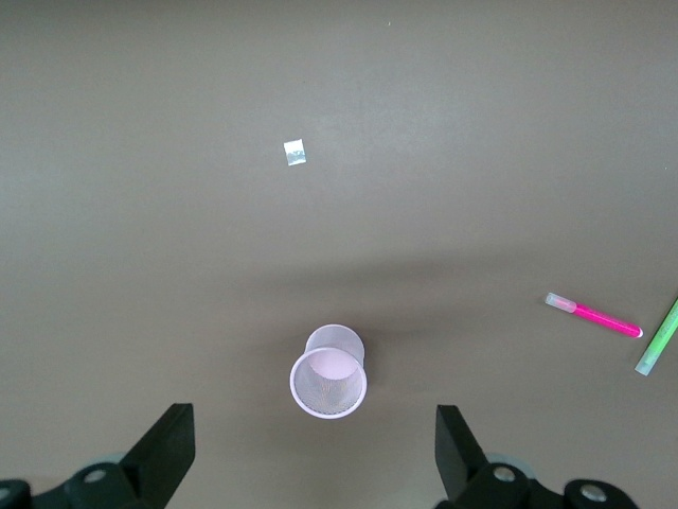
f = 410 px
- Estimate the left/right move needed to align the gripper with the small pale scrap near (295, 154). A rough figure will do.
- Left: 2 inches.
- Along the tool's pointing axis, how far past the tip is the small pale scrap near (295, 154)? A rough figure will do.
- 15 inches.
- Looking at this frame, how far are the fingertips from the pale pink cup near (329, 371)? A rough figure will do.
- 16 inches.
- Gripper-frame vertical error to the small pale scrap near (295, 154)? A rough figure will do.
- Up: 6 inches.
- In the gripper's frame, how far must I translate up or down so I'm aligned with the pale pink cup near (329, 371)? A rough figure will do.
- Down: 5 inches.
